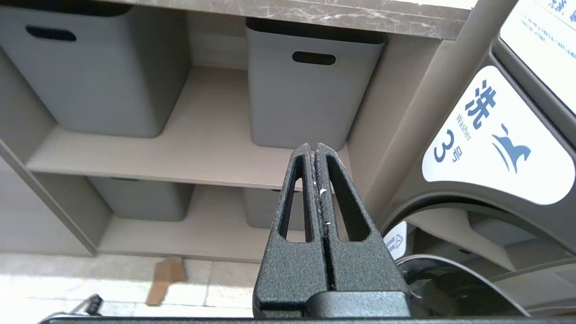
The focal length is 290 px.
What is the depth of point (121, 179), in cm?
80.7
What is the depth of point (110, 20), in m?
0.48
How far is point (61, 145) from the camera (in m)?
0.67
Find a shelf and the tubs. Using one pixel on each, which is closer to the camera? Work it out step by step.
Shelf: at (180, 148), depth ≈ 70.7 cm
Tubs: at (310, 90), depth ≈ 58.6 cm
Depths: 58.6 < 70.7
Closer to the camera: tubs
